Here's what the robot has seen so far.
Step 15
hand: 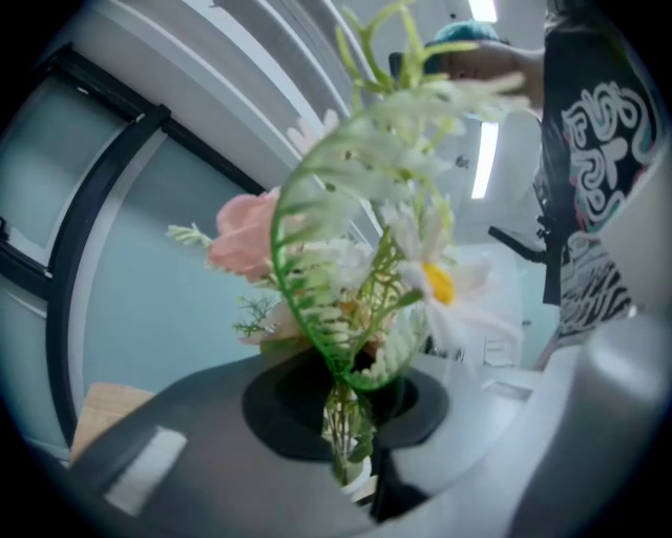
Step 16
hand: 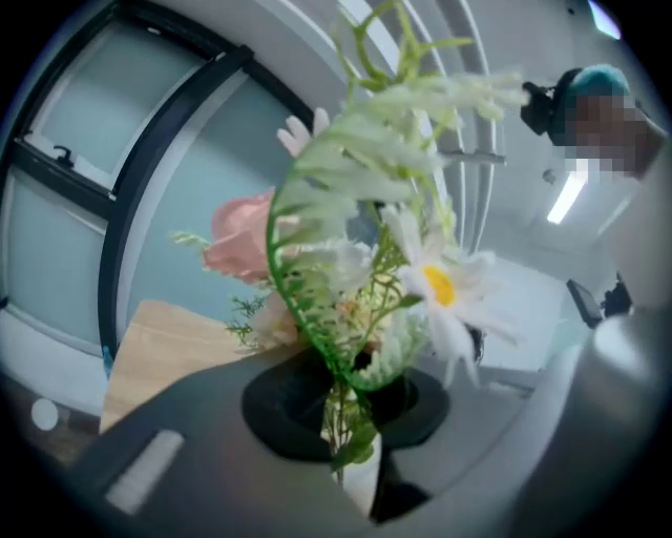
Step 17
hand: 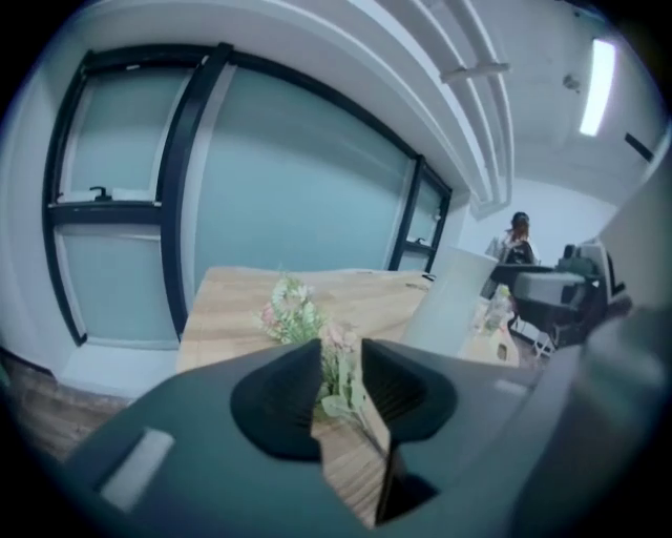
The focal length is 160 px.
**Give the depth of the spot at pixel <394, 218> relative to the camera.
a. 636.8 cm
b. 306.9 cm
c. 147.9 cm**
c

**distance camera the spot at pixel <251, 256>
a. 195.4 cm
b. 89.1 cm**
b

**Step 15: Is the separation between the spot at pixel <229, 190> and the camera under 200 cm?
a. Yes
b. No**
a

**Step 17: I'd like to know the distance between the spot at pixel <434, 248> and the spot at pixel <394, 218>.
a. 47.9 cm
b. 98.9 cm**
b

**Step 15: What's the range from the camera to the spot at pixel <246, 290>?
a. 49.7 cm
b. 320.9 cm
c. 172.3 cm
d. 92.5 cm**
d

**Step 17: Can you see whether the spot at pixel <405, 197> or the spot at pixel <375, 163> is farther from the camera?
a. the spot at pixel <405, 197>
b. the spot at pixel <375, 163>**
a

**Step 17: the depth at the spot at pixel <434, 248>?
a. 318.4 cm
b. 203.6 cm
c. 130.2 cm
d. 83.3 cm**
b

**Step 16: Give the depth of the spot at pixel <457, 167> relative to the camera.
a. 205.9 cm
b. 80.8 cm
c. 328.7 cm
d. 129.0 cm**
b

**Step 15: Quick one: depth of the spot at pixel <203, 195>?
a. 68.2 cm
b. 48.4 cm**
a

